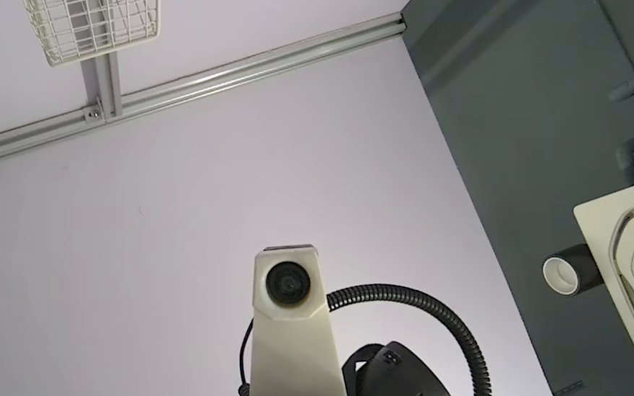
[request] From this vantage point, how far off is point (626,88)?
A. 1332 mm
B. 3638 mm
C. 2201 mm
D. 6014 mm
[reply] C. 2201 mm
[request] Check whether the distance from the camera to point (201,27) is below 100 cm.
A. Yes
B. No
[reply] A. Yes
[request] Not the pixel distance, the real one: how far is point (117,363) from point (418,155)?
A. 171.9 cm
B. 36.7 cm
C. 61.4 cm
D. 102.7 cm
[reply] C. 61.4 cm
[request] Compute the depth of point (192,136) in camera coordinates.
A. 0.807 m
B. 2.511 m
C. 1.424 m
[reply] A. 0.807 m
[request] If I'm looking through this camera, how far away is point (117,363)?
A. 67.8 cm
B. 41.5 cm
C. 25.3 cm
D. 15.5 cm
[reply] A. 67.8 cm
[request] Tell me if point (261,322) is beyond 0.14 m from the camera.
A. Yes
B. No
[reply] A. Yes
